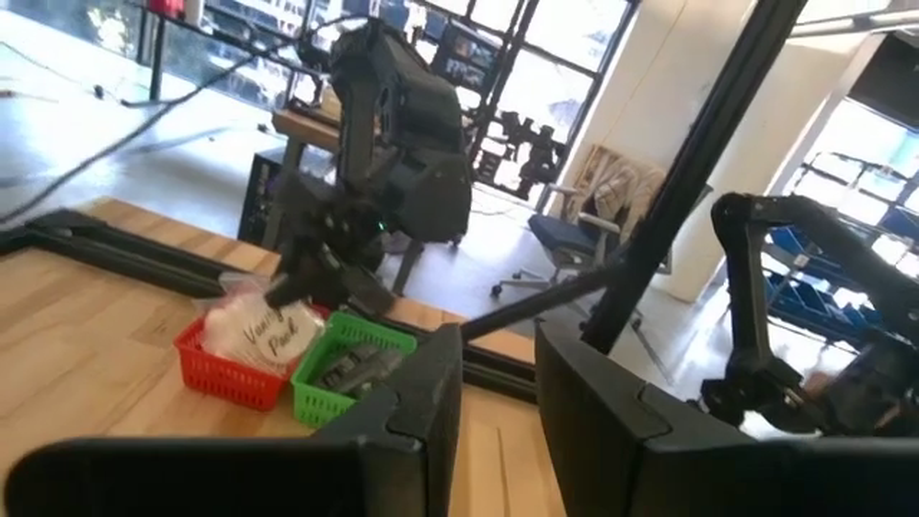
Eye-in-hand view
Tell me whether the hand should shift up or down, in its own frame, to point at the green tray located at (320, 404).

down

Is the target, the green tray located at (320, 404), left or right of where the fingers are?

left

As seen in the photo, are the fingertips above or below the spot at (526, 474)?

above

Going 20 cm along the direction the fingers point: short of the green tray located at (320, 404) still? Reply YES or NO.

YES

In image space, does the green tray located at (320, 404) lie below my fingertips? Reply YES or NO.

YES

